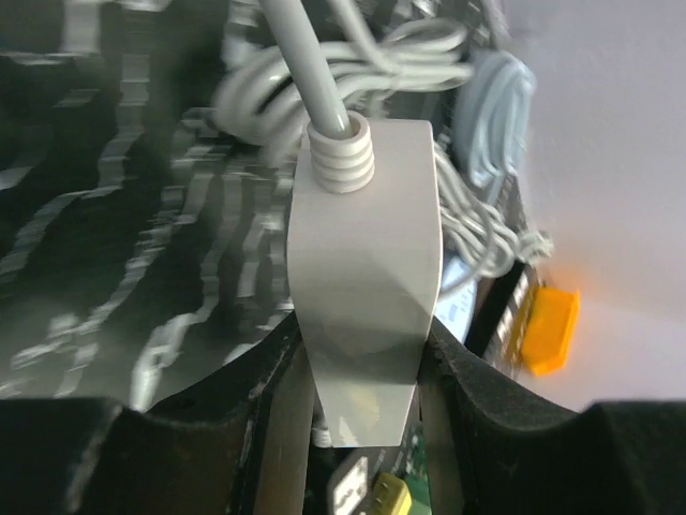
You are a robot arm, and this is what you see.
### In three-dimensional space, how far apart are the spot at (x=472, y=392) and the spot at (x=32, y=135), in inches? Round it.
5 inches

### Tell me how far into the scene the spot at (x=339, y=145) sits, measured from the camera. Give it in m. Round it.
0.09 metres

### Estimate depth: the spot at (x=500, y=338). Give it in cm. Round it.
54 centimetres

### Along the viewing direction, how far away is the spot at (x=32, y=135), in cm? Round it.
14 centimetres

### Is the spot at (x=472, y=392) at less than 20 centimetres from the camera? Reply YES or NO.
YES

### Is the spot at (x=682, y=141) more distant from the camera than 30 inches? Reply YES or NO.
NO

